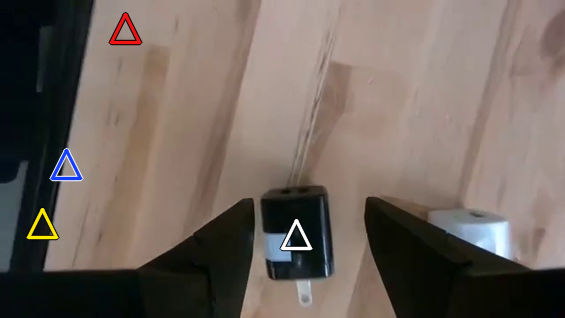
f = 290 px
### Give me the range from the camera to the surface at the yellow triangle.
17.4 cm

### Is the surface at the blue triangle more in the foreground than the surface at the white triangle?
no

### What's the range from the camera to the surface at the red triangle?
16.4 cm

